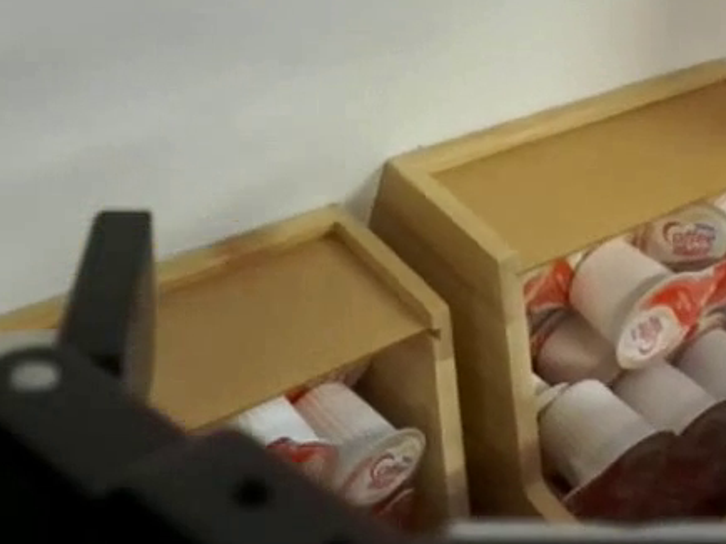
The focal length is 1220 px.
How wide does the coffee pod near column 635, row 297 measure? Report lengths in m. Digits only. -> 0.038
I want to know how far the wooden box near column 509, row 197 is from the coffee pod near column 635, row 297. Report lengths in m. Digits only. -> 0.049
